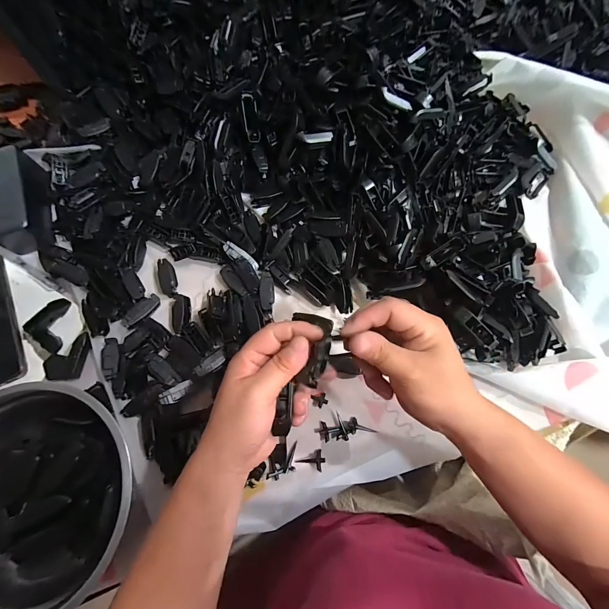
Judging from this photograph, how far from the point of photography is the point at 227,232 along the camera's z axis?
399 millimetres

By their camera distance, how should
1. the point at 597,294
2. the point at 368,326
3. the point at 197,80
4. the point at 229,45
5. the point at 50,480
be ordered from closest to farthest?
1. the point at 368,326
2. the point at 50,480
3. the point at 597,294
4. the point at 197,80
5. the point at 229,45

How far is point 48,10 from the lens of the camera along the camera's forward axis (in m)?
0.434

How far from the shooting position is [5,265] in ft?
1.302

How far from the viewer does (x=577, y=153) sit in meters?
0.401

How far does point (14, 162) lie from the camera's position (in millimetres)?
391

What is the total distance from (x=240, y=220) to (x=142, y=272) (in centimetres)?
14.2

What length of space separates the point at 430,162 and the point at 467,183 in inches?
2.30

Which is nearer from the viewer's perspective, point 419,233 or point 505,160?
point 419,233

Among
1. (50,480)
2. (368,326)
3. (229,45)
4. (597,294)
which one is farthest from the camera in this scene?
(229,45)

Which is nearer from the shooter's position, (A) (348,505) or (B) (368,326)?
(B) (368,326)

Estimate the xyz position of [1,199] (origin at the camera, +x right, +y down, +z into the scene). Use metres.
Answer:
(-0.370, -0.129, 0.381)

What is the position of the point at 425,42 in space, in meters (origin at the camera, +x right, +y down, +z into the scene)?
(0.165, -0.355, 0.423)

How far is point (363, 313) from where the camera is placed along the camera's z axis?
220 mm

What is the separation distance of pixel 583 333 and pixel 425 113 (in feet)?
1.009

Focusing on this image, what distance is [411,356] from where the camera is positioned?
0.707 feet

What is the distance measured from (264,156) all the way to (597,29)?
0.469 m

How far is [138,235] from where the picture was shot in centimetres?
40.2

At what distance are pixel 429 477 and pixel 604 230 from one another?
36.5cm

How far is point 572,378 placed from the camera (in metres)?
0.321

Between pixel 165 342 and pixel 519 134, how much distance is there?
513 mm

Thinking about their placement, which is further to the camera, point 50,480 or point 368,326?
point 50,480

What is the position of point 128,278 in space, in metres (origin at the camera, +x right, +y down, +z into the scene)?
(-0.219, -0.032, 0.387)
